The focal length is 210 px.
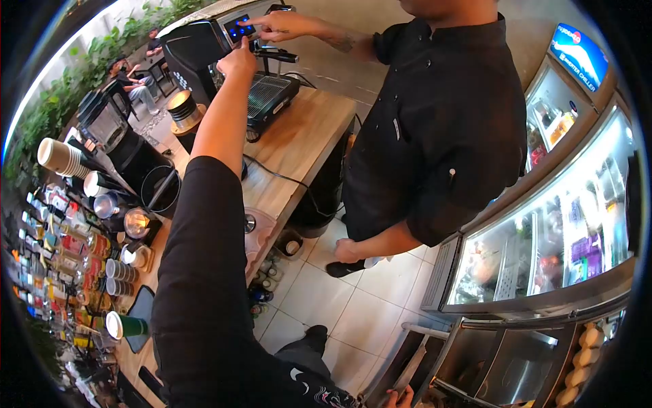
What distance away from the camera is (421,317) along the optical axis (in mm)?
1242

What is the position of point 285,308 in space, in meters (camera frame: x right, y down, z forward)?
(-0.248, 0.716, 1.284)

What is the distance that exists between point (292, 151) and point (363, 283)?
3.452ft

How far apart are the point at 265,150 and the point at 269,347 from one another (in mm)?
1217

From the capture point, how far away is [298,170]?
2.298 ft

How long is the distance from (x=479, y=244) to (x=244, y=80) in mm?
1431

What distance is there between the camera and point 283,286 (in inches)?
52.61

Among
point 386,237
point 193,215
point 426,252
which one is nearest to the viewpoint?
point 193,215

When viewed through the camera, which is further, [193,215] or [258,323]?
[258,323]

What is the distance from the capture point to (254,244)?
581 mm

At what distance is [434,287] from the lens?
4.022 ft

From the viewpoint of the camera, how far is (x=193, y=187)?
20.1cm

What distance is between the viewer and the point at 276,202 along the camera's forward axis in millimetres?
647

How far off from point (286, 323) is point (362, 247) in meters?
0.99

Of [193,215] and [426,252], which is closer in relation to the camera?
[193,215]

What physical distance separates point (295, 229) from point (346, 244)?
839 mm

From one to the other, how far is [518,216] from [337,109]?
1.05m

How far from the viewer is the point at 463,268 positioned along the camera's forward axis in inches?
41.80

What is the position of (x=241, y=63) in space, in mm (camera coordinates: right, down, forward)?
(-159, -277, 325)

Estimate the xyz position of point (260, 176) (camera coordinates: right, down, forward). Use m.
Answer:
(-0.206, -0.089, 0.688)

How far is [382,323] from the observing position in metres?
1.24

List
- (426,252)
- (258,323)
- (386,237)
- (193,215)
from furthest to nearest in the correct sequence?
(426,252), (258,323), (386,237), (193,215)
